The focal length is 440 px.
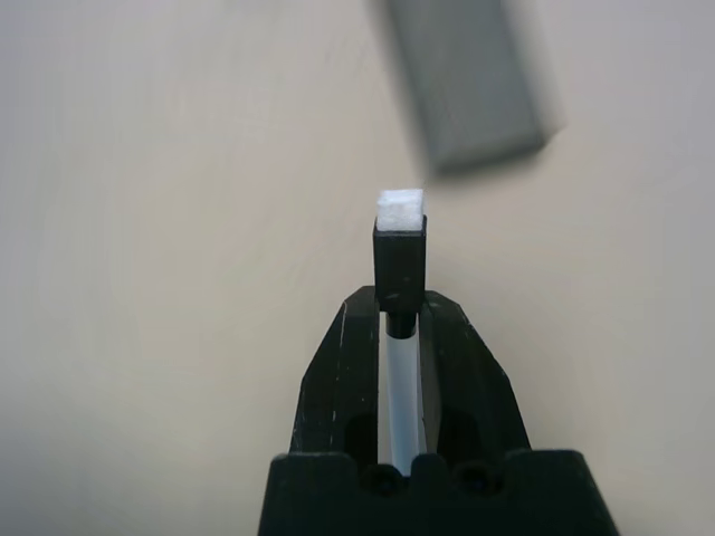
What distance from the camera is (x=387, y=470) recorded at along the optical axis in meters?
0.066

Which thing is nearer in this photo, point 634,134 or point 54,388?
point 54,388

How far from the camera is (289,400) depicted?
199 mm

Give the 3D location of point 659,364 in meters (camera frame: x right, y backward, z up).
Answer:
(0.153, -0.218, -0.049)

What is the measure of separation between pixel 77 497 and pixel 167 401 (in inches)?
2.14

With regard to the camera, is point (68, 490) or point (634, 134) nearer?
point (68, 490)

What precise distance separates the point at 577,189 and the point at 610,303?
0.195ft

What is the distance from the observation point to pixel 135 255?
0.195 metres

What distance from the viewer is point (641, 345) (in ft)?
0.714

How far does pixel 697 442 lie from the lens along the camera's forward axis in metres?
0.217

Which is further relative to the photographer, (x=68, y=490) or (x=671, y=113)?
(x=671, y=113)

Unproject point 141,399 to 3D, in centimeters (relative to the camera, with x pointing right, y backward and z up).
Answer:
(-9.4, -19.1, -5.8)

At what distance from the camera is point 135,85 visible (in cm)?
19.9

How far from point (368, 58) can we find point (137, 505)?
0.230 meters

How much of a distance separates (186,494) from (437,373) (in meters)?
0.155

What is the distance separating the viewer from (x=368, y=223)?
0.207 m

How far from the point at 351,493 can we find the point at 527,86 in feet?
0.618

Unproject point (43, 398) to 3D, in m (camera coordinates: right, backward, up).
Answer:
(-0.134, -0.187, -0.057)

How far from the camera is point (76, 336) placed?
190mm

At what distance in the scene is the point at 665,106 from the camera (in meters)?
0.227

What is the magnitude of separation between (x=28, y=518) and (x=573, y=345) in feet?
0.842
